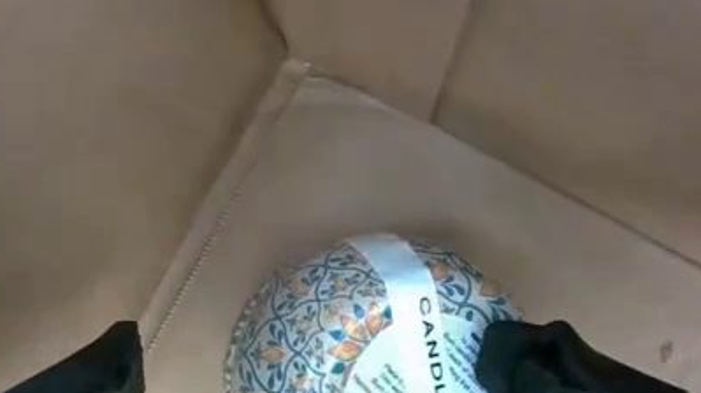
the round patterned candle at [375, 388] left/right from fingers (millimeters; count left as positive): -7
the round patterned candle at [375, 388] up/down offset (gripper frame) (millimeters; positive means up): -5
